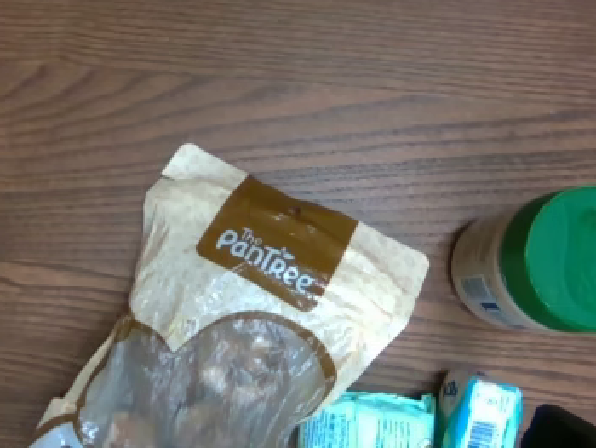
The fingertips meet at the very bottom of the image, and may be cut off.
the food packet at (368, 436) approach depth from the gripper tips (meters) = 0.14
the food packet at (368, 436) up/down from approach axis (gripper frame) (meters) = down by 0.15
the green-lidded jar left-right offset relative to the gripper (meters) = right by 0.15
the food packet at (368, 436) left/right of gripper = right
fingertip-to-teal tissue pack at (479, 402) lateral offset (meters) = right by 0.12
